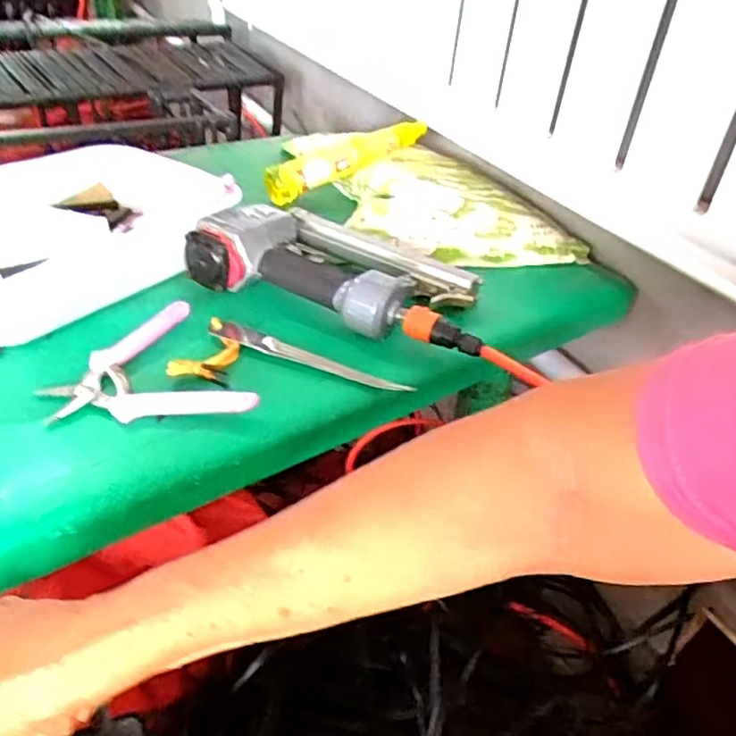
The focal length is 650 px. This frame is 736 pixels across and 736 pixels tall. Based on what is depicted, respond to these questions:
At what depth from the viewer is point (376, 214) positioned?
69.1 cm

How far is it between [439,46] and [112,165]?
0.423 metres

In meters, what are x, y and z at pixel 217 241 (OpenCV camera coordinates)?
(-0.129, -0.109, 0.556)

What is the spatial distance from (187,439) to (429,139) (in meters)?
0.560

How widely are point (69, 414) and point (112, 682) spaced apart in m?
0.236

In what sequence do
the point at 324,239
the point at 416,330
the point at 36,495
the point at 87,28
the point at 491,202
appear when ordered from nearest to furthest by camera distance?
1. the point at 36,495
2. the point at 416,330
3. the point at 324,239
4. the point at 491,202
5. the point at 87,28

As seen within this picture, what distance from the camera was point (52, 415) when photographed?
1.469 ft

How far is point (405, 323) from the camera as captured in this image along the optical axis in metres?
0.535

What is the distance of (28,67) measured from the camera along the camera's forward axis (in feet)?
3.533

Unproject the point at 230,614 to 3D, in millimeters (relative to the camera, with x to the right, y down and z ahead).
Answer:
(-57, 101, 266)

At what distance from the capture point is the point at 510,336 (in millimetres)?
615

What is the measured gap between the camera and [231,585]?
26.6 cm

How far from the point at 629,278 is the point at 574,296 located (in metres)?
0.065

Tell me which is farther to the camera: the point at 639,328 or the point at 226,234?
the point at 639,328

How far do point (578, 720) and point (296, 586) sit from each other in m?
0.581

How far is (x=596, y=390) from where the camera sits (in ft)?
0.898

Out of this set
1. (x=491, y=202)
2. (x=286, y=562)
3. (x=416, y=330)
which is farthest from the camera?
(x=491, y=202)

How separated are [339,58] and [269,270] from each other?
55.6 centimetres

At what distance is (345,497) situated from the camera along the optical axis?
0.288m

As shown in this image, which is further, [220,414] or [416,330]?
[416,330]

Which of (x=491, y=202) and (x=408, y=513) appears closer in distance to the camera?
(x=408, y=513)

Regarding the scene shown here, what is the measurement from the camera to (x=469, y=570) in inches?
11.26

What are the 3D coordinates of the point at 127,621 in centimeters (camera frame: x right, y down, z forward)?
(-9.6, 10.1, 25.9)
